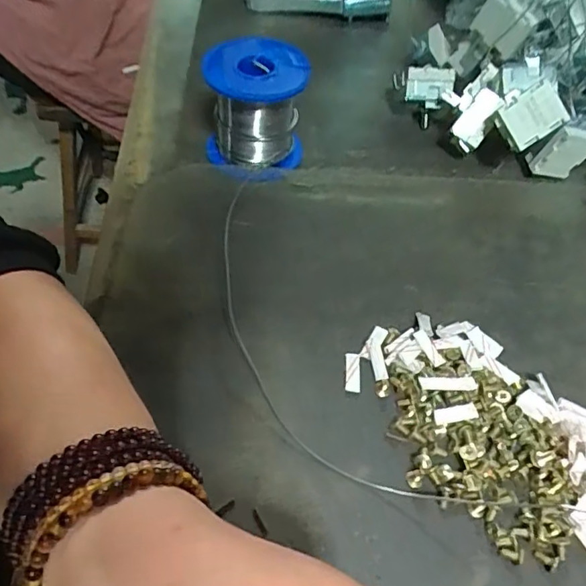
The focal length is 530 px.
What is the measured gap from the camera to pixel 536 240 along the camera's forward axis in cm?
34.1

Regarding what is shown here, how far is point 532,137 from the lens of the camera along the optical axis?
342 mm

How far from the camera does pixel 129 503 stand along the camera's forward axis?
145 millimetres

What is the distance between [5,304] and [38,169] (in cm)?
128.9

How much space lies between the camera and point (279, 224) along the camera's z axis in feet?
1.070

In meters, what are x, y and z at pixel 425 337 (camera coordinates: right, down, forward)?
(0.068, 0.023, 0.273)

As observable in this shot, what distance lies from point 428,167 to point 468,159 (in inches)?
1.36

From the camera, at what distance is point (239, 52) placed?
0.340 m

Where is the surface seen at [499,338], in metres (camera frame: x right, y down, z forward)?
(0.112, 0.025, 0.288)

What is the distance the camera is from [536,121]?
34.1 cm

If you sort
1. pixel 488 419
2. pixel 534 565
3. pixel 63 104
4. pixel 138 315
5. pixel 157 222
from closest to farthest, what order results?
1. pixel 534 565
2. pixel 488 419
3. pixel 138 315
4. pixel 157 222
5. pixel 63 104

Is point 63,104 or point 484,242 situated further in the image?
point 63,104

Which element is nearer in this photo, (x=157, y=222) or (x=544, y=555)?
(x=544, y=555)

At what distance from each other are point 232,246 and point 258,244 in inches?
0.62

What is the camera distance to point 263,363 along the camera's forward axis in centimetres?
26.8

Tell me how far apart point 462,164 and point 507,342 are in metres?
0.158

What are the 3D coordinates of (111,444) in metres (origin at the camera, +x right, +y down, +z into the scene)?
(-0.054, 0.045, 0.158)

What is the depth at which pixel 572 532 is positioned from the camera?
0.742 feet

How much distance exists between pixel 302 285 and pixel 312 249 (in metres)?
0.027

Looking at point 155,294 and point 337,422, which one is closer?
point 337,422

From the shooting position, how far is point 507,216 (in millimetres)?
354

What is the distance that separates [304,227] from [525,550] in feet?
0.664

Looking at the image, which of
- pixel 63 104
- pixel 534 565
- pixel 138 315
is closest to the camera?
pixel 534 565
